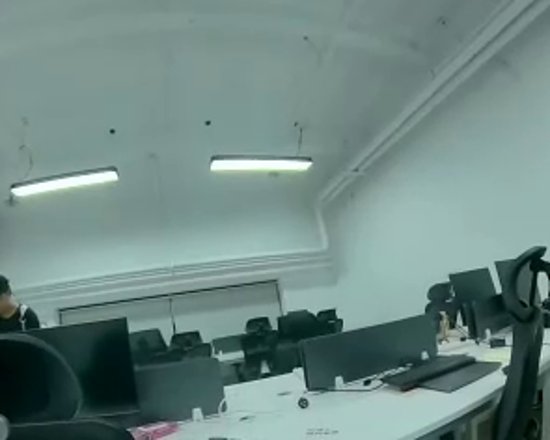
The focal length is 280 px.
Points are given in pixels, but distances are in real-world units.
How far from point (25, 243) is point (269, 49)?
13.420ft

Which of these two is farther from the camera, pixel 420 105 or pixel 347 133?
pixel 347 133

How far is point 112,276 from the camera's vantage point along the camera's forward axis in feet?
10.60

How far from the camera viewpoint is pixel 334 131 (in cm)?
388.3

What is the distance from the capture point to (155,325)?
3735 mm

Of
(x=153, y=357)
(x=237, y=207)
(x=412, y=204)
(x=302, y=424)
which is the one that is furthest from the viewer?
(x=237, y=207)

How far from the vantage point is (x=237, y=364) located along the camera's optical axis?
3.35 metres

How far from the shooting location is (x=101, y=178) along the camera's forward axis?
8.710ft

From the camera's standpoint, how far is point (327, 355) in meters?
1.17

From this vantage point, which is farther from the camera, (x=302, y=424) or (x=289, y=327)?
(x=289, y=327)

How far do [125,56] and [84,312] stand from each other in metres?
3.43

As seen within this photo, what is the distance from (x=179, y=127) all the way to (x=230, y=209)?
1484 millimetres

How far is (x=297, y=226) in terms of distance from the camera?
454.2 centimetres

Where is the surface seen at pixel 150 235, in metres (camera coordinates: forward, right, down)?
(3.799, -1.764, 0.170)

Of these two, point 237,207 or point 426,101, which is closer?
point 426,101

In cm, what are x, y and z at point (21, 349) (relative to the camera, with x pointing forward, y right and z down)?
(27.9, -36.7, 16.7)

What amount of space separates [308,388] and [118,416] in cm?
82.4

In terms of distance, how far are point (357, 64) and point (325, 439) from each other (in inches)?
129.76

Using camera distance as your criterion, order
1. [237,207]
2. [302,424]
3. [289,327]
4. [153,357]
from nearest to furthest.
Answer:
[302,424] → [153,357] → [289,327] → [237,207]

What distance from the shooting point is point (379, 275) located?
12.296 feet

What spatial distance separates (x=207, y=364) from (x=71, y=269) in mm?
3459

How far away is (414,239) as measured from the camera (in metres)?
3.23

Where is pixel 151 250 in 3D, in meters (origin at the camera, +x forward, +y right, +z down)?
(3.737, -1.723, 0.381)
